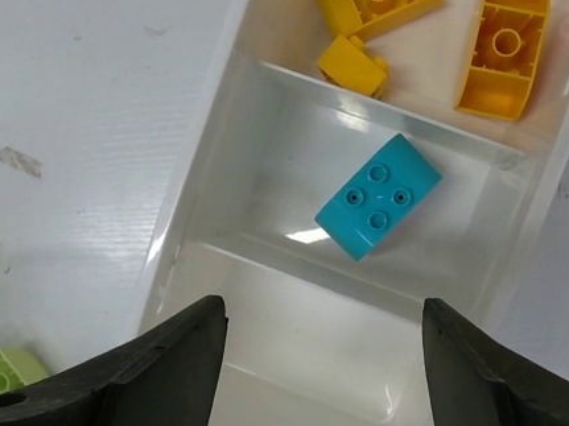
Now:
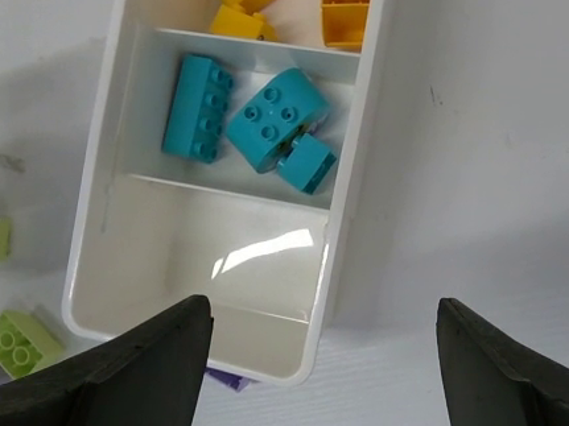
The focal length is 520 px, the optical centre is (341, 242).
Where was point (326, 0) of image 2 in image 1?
[475, 61]
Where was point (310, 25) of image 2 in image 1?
[430, 72]
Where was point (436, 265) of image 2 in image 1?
hidden
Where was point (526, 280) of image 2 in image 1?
out of view
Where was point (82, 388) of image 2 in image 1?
on the gripper
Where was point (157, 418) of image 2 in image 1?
on the gripper
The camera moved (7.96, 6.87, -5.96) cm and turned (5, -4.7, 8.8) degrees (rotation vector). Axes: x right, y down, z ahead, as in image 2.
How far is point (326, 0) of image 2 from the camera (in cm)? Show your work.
Same point in image 1: (475, 61)
Lens distortion: small
Corrected for the turn = (475, 61) rotated by (-5, 4.7, -8.8) degrees = (491, 86)
Disparity in x = 491 − 326 = 165 px
Pixels from centre = 491 − 341 = 150 px
Depth = (focal length × move right − pixels from centre × move ahead) / disparity = (520 × 7.96 − 150 × (-5.96)) / 165 = (4139.2 − (-894)) / 165 = 5033.2 / 165 = 30.5 cm
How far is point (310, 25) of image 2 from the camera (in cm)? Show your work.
Same point in image 1: (430, 72)
Lens distortion: small
Corrected for the turn = (430, 72) rotated by (-5, 4.7, -8.8) degrees = (448, 104)
Disparity in x = 448 − 310 = 138 px
Pixels from centre = 448 − 341 = 107 px
Depth = (focal length × move right − pixels from centre × move ahead) / disparity = (520 × 7.96 − 107 × (-5.96)) / 138 = (4139.2 − (-637.72)) / 138 = 4776.92 / 138 = 34.6 cm
